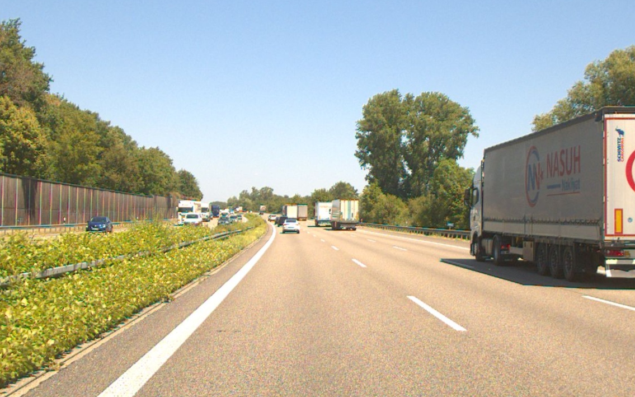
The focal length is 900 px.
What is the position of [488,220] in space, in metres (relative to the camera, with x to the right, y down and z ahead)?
(6.37, 0.81, 33.67)

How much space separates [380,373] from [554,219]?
1699cm

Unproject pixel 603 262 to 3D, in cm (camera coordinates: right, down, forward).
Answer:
(706, 151, 2221)

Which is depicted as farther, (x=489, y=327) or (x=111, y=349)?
(x=489, y=327)

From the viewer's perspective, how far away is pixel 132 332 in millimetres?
12280

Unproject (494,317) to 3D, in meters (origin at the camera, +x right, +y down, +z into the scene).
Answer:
(2.88, 1.84, 14.61)

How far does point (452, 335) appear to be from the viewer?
12.3 m

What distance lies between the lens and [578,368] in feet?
31.2

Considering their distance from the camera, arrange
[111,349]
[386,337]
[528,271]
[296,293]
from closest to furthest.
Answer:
[111,349]
[386,337]
[296,293]
[528,271]

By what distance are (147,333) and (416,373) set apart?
14.7 ft

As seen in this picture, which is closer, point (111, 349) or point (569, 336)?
point (111, 349)

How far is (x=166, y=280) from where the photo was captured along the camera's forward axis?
18707 mm

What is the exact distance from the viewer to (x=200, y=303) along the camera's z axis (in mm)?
16737

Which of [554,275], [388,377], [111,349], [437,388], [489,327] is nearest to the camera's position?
[437,388]

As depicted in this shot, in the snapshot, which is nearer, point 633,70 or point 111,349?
point 111,349

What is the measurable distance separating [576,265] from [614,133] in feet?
13.7

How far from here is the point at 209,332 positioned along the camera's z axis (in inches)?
484

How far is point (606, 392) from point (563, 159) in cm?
1687

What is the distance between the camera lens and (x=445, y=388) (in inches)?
330

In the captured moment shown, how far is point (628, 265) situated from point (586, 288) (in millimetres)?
1216

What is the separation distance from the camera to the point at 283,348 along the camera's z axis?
10837 millimetres

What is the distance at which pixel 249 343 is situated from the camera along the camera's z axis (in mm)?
11293

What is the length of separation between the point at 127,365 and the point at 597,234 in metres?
14.9
